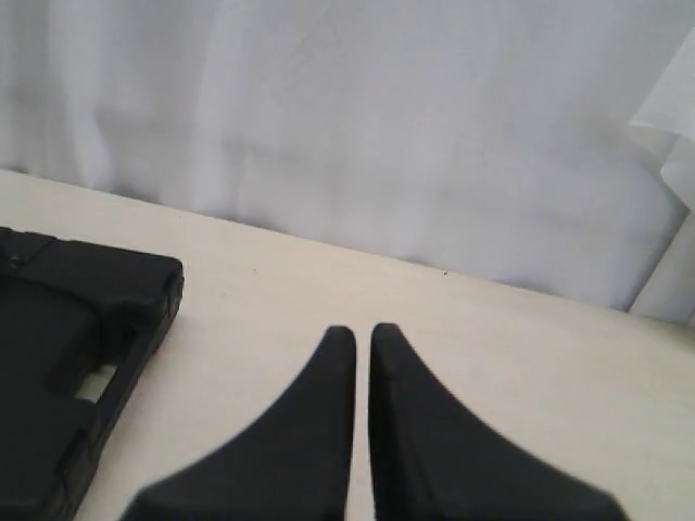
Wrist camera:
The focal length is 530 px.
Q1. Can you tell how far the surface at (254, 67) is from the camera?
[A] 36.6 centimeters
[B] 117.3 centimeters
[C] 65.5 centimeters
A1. [C]

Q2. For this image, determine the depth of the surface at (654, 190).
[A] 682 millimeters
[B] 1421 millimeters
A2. [A]

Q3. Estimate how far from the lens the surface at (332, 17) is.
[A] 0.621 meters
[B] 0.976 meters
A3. [A]

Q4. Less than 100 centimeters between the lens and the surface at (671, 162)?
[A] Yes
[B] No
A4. [A]

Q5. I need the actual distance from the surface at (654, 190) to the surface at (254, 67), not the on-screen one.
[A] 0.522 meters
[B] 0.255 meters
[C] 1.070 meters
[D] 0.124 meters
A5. [A]

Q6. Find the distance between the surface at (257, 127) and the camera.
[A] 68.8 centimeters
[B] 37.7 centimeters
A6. [A]

